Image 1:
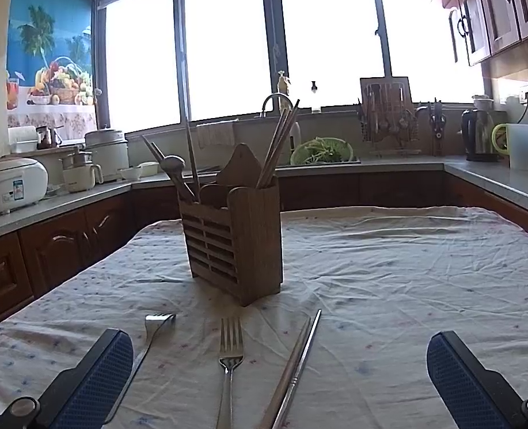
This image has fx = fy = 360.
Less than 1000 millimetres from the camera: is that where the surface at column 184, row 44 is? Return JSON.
{"result": false}

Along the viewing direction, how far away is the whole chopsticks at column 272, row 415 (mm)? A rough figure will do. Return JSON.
{"result_mm": 222}

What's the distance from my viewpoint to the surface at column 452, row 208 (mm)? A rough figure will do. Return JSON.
{"result_mm": 662}

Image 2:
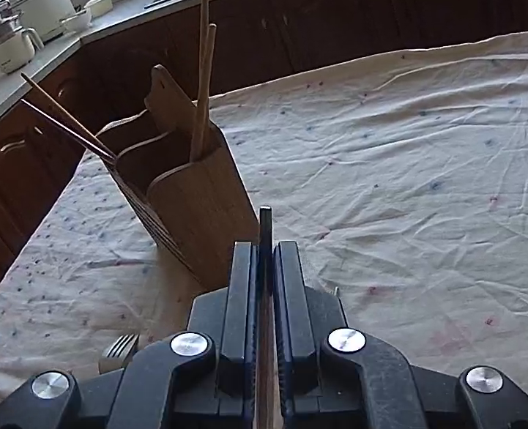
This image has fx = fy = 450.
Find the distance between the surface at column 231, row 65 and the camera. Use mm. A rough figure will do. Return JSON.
{"result_mm": 1395}

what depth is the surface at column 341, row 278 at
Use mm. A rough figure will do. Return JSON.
{"result_mm": 360}

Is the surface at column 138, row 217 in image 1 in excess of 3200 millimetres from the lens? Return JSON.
{"result": false}

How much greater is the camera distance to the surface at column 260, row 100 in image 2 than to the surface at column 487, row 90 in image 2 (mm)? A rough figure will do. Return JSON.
{"result_mm": 151}

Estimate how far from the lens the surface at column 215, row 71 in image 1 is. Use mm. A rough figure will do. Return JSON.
{"result_mm": 2195}

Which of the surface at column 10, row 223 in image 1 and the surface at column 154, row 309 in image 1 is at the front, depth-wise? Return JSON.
{"result": "surface at column 154, row 309 in image 1"}

